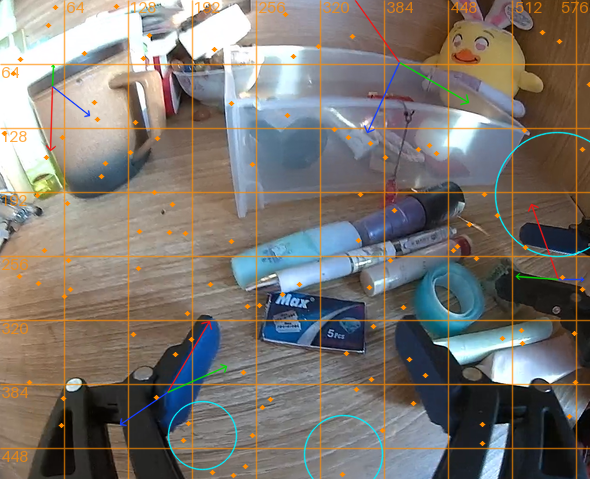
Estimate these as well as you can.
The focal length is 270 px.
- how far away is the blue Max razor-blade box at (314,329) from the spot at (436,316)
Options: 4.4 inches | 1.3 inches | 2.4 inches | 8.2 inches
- 2.4 inches
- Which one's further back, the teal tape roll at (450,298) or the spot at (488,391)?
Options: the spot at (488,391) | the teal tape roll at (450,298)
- the teal tape roll at (450,298)
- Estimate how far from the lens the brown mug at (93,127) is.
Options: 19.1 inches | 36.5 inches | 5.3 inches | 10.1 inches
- 5.3 inches
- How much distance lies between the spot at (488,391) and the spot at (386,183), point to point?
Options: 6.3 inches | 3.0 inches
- 6.3 inches
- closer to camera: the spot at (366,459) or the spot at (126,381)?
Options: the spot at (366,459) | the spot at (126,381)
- the spot at (126,381)
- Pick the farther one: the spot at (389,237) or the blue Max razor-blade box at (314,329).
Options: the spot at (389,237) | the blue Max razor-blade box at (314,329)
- the spot at (389,237)
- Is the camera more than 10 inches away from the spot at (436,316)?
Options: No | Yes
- No
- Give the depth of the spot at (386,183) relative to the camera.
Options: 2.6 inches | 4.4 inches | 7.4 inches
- 7.4 inches
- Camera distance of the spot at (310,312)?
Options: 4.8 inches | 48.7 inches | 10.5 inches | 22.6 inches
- 4.8 inches
